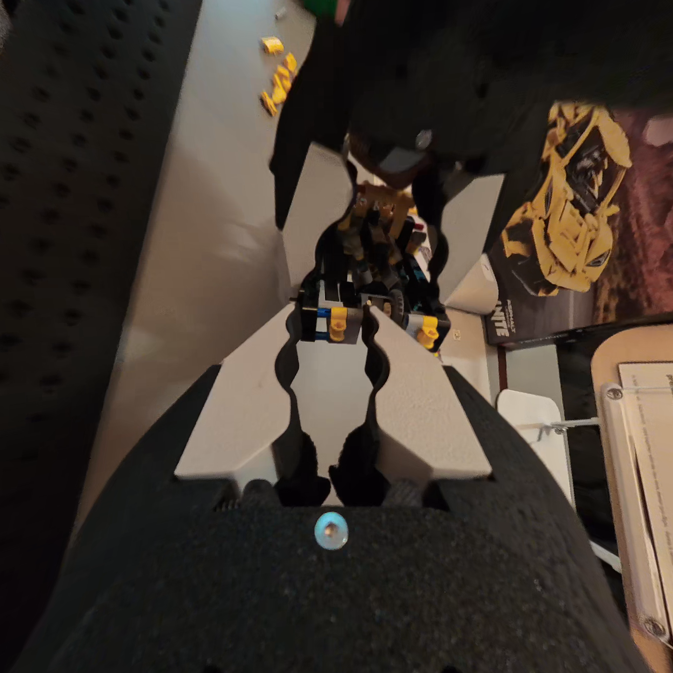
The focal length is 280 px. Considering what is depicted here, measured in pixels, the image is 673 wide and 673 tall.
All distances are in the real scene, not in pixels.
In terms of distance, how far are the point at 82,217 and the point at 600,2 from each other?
0.884 ft

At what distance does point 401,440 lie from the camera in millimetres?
69

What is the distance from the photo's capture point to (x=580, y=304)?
33.3 centimetres

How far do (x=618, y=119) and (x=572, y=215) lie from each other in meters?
0.108

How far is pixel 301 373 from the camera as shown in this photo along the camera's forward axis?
27.6 centimetres

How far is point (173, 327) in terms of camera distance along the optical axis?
0.231 m

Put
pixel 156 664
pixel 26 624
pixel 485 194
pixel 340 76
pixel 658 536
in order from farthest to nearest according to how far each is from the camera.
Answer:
1. pixel 658 536
2. pixel 26 624
3. pixel 485 194
4. pixel 340 76
5. pixel 156 664

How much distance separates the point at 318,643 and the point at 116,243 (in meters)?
0.258

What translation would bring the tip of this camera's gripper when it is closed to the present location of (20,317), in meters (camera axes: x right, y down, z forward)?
(-0.191, 0.004, 0.019)

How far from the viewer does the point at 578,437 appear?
1.808 m

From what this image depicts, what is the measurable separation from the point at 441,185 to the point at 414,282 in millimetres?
54

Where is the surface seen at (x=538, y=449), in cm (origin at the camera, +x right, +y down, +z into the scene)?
(29.9, 16.8, 41.9)

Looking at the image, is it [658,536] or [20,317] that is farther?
[658,536]

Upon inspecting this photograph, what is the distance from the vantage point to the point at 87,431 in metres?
0.186

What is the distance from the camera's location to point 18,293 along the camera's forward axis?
17.2 centimetres

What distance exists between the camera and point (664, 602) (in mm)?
241

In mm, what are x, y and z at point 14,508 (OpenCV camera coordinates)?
(-179, 95, 157)

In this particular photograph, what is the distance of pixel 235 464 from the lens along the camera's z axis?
0.064 metres

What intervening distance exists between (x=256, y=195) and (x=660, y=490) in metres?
0.478

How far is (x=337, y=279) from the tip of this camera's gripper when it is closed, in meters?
0.026

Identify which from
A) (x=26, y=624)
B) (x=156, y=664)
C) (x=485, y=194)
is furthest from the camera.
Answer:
(x=26, y=624)

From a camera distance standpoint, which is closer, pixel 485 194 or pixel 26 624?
pixel 485 194

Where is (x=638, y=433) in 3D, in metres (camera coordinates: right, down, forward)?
(0.298, 0.095, 0.278)

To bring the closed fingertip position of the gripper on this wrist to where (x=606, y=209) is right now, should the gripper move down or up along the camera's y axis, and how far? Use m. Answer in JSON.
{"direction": "up", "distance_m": 0.132}

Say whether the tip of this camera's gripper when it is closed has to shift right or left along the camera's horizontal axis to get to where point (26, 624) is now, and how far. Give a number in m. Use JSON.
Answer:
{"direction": "left", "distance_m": 0.168}

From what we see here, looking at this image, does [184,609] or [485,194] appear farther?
[485,194]

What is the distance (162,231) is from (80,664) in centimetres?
27.1
